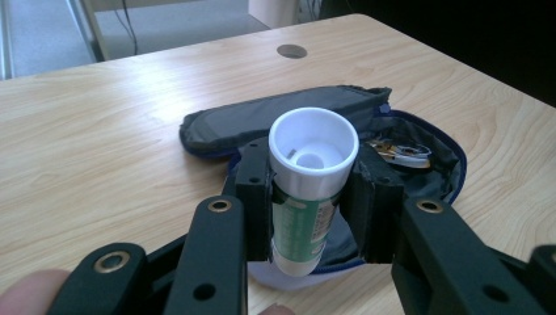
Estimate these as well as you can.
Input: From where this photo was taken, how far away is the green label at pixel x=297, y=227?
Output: 101 millimeters
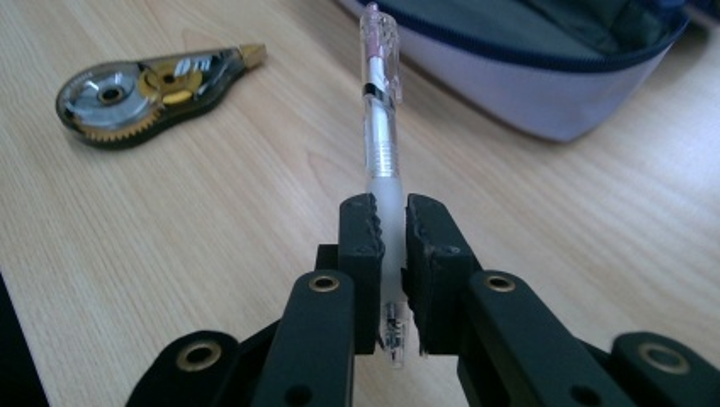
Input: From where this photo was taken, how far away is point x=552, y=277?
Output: 145 millimeters
